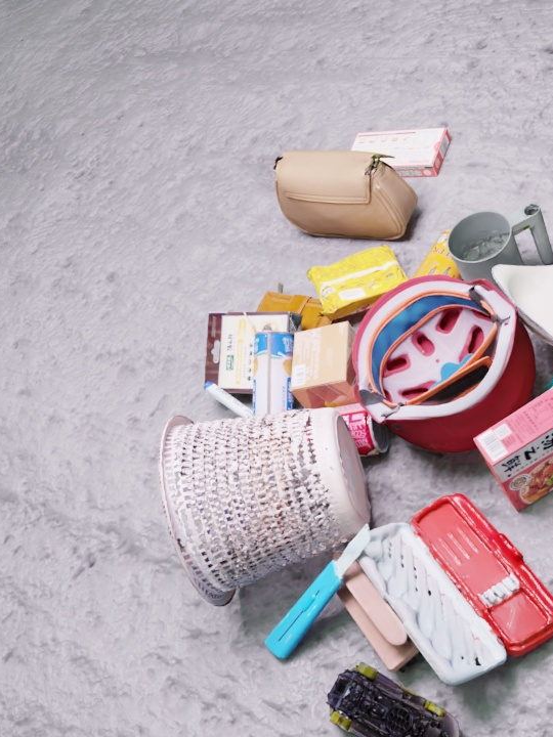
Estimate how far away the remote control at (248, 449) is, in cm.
124.3
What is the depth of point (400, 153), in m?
1.432
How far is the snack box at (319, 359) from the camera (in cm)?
121.1
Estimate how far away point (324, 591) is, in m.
1.028
